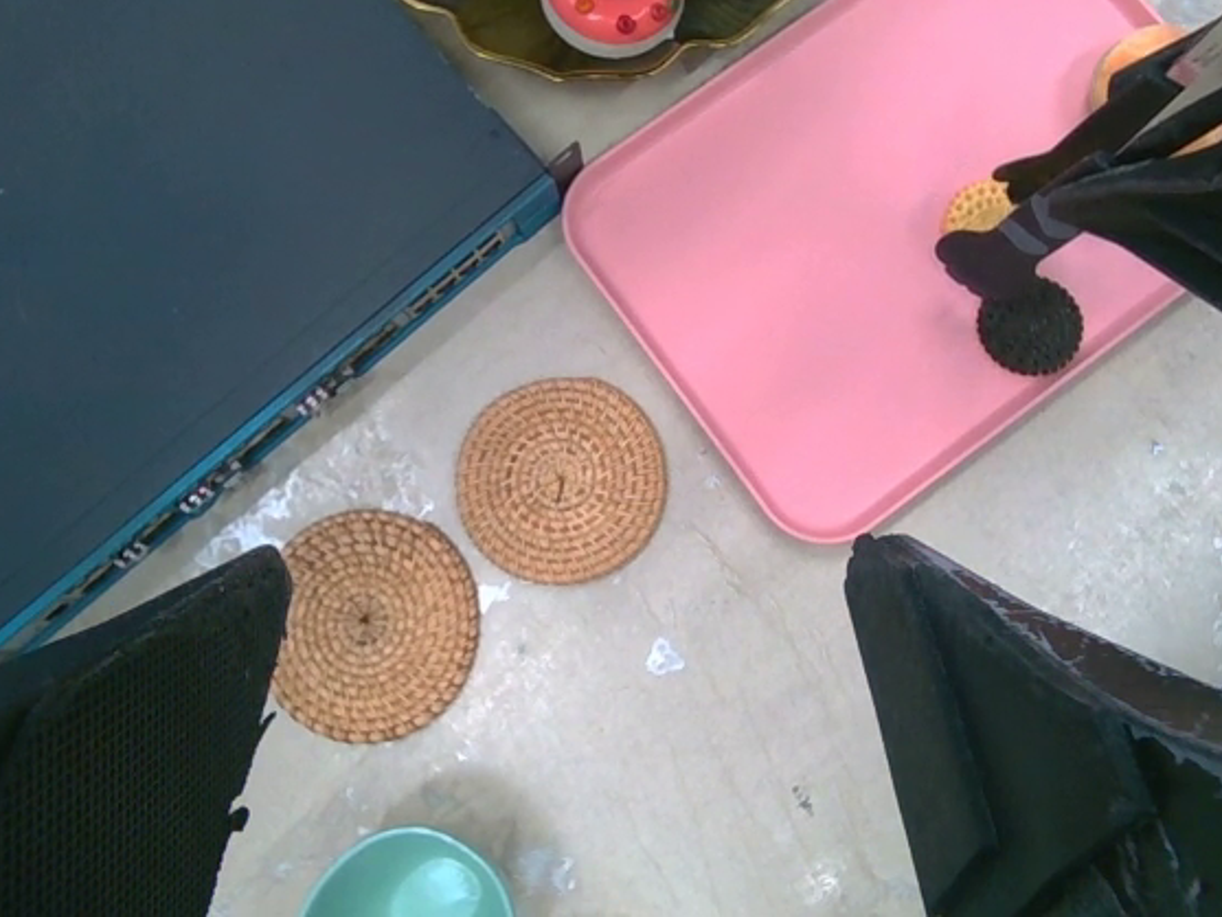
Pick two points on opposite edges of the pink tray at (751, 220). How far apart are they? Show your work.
Physical size ≈ 25.8 cm
Edges: (676, 387), (1086, 82)
Apparent size = √((1086 - 676)² + (387 - 82)²) = 511 px
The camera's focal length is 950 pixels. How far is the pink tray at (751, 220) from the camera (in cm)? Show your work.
Depth = focal length · physical size / apparent size = 950 · 25.8 / 511 = 48.0 cm
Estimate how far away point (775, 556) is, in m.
0.443
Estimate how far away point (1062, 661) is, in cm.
9.1
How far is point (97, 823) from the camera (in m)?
0.093
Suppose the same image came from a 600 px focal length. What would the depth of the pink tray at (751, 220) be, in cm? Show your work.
Depth = focal length · physical size / apparent size = 600 · 25.8 / 511 = 30.3 cm
